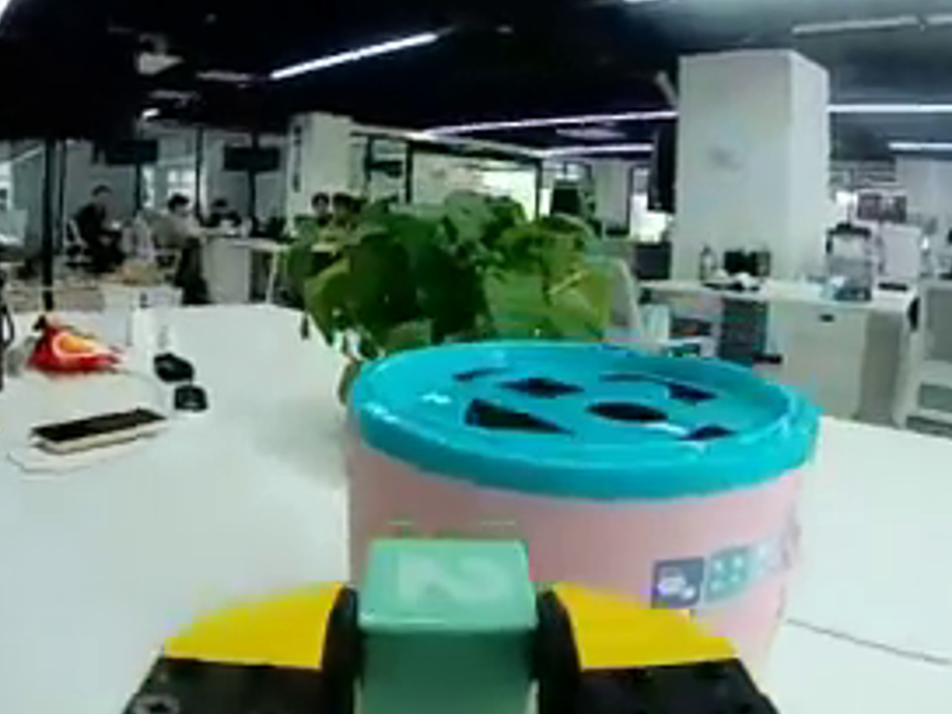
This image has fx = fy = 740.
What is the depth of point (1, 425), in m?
0.790
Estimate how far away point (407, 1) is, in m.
5.027
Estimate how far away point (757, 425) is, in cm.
24.0
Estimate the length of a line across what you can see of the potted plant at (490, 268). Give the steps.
Real size ≈ 32.6 cm
Endpoints: (303, 303), (593, 250)
Size in pixels = √((593 - 303)² + (303 - 250)²) = 295 px
